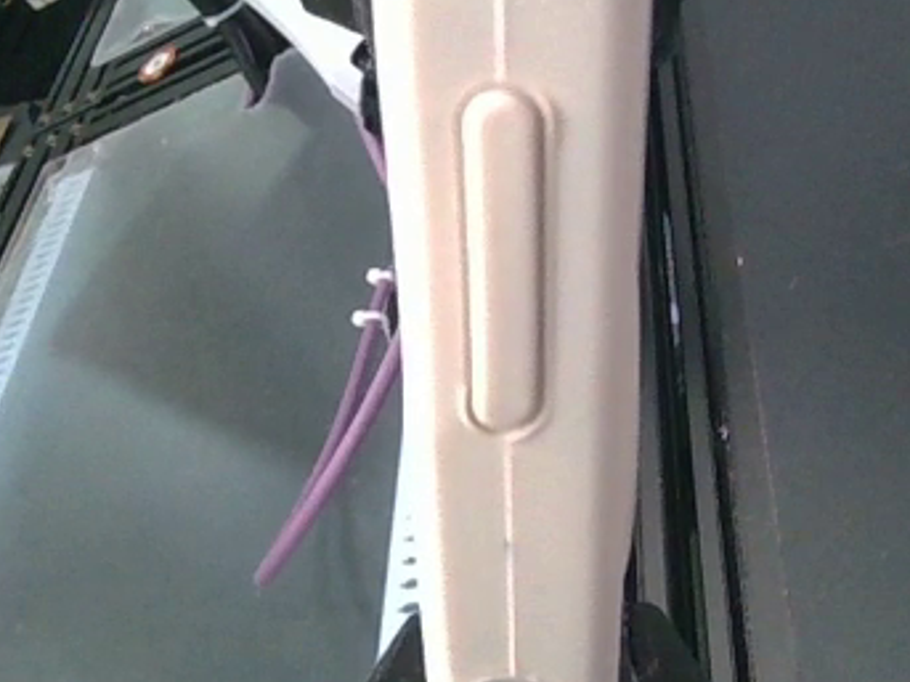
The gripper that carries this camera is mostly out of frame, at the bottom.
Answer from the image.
[request] What lateral offset separates the cream-rimmed phone at (x=529, y=192) from the gripper's fingertips? Answer in a sentence.
[reply] To be in line with the cream-rimmed phone at (x=529, y=192), the fingertips should slide 0.1 centimetres to the left.
[request] Tell me the distance from the viewpoint to the cream-rimmed phone at (x=529, y=192). Answer in a sentence.
[reply] The scene depth at the cream-rimmed phone at (x=529, y=192) is 5.0 centimetres.
